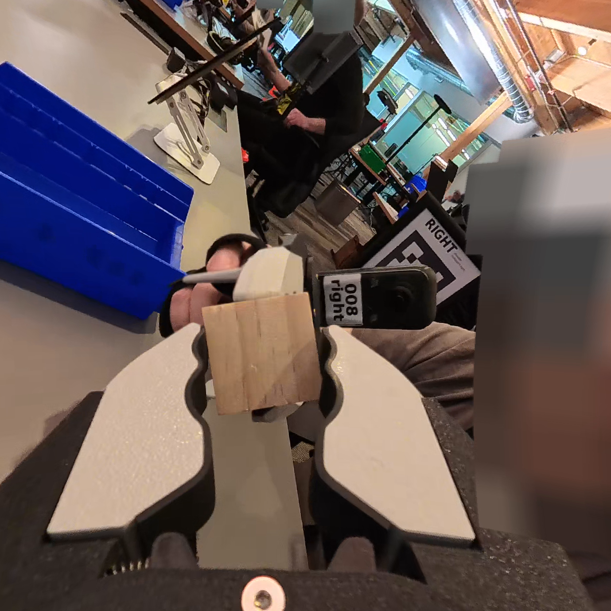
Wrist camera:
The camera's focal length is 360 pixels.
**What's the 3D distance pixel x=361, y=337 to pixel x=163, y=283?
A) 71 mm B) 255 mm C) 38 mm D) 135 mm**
B

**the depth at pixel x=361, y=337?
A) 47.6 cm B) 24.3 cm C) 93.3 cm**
A

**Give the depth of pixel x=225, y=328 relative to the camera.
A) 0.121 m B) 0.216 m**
A

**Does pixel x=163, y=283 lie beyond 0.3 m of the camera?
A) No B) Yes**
B

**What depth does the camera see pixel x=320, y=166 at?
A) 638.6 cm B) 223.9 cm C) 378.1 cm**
B

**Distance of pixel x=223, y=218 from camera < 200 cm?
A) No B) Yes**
B

